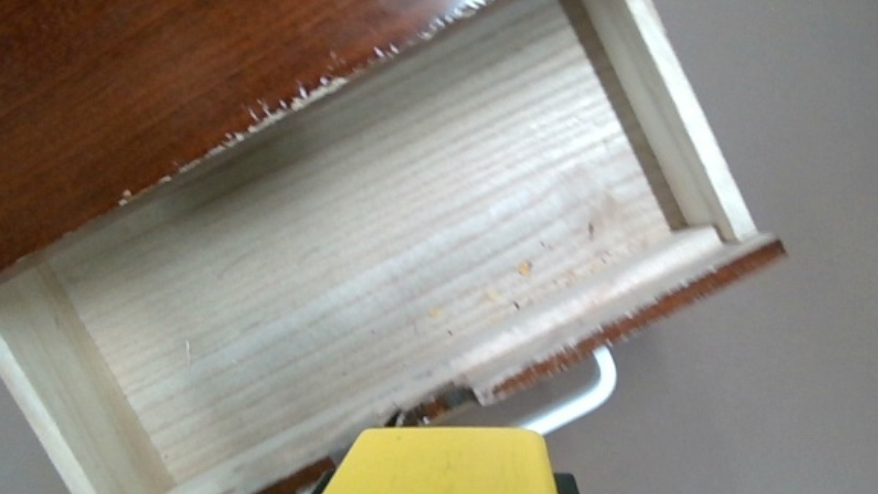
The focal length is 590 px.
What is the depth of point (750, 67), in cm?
42.2
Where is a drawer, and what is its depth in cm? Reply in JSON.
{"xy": [496, 205], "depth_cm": 30.2}
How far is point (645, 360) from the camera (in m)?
0.434
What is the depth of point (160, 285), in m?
0.301
